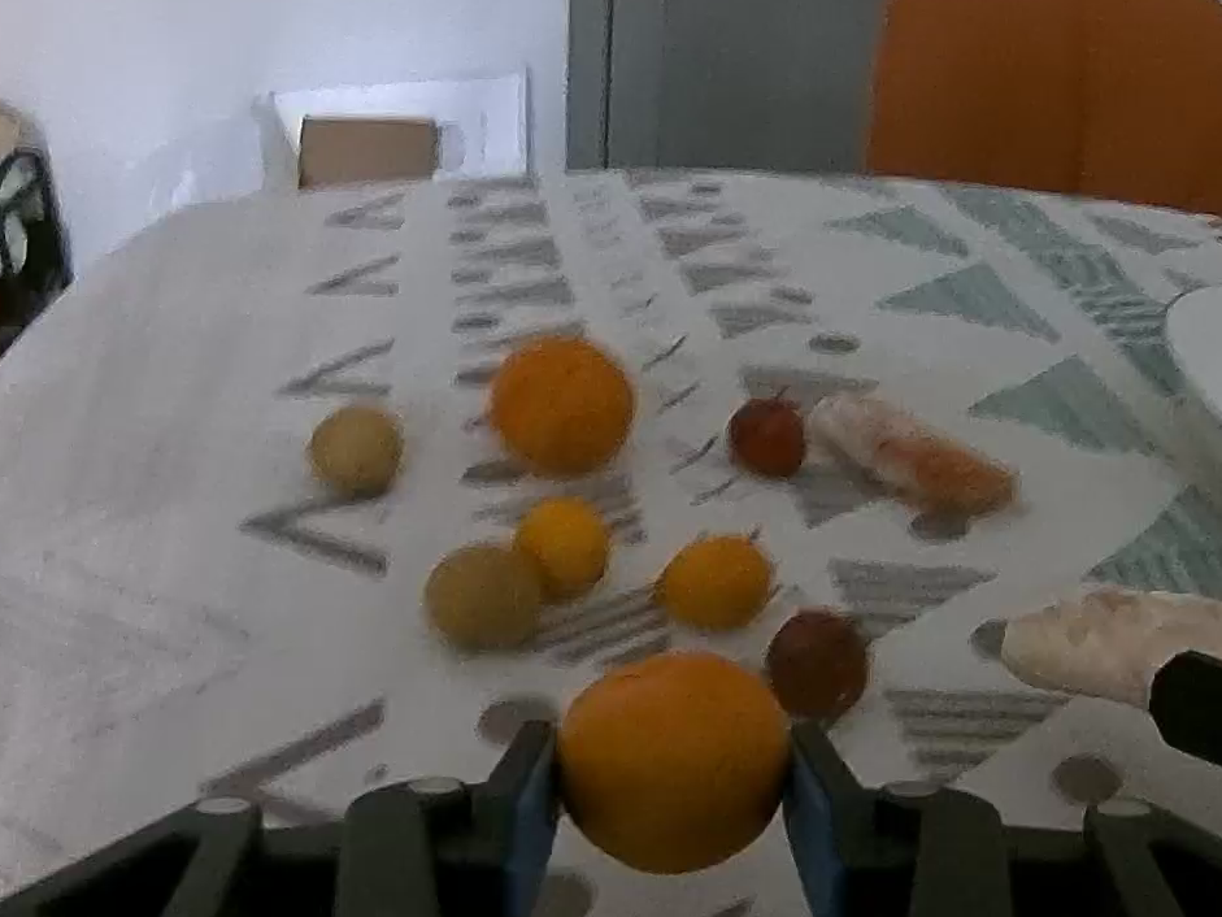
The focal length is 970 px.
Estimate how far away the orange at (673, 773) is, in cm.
14.6
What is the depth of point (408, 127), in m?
1.520
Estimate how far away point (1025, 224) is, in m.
0.484
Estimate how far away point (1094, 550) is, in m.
0.270
